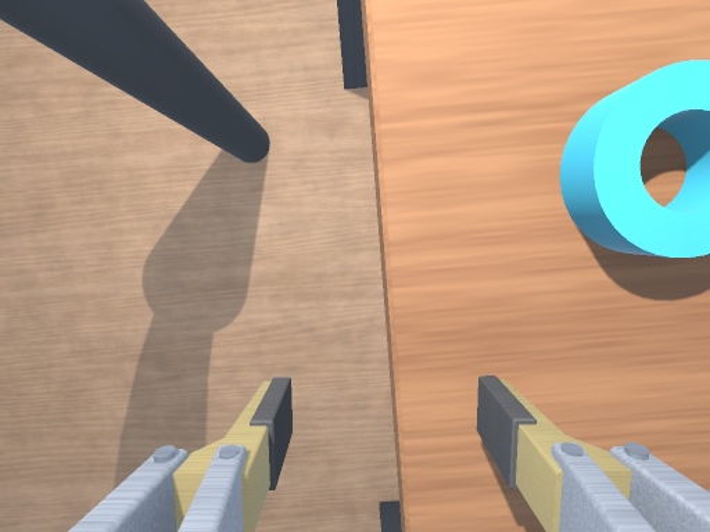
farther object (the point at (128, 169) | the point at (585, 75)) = the point at (128, 169)
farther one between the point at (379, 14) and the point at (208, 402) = the point at (208, 402)
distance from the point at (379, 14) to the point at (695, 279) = 6 inches
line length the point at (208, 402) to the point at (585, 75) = 39 inches
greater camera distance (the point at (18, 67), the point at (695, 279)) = the point at (18, 67)
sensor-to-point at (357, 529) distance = 37 inches
